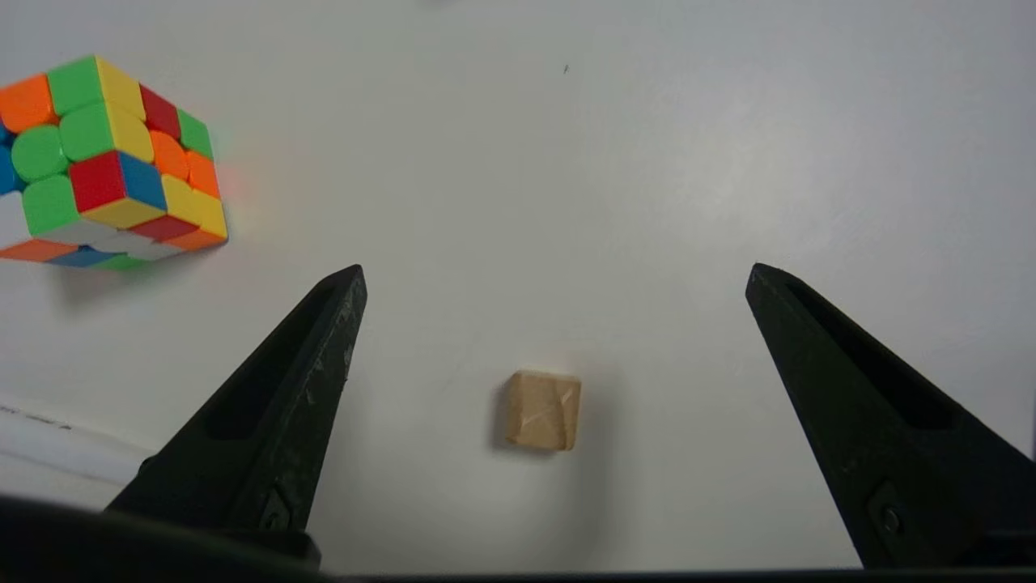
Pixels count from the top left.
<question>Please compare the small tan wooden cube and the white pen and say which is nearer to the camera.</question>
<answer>small tan wooden cube</answer>
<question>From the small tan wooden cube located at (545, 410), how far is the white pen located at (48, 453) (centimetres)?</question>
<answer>23.2</answer>
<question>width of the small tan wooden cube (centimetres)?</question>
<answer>2.9</answer>
